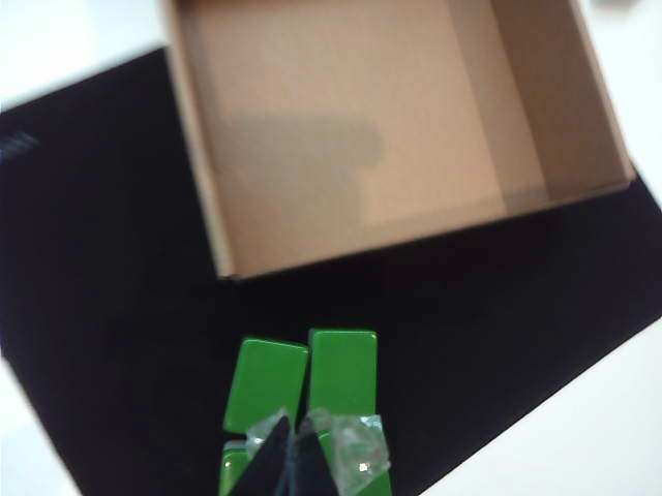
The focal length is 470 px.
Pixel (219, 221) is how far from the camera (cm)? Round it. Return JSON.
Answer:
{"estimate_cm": 19}
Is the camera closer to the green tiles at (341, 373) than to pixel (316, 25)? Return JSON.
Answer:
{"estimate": true}
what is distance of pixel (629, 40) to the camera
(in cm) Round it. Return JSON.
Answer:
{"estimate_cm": 32}
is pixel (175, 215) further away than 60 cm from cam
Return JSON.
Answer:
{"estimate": false}
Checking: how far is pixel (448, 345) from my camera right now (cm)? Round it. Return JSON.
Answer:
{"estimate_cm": 26}
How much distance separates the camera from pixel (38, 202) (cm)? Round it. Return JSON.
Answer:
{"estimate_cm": 24}
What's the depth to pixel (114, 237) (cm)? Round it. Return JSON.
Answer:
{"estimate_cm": 24}
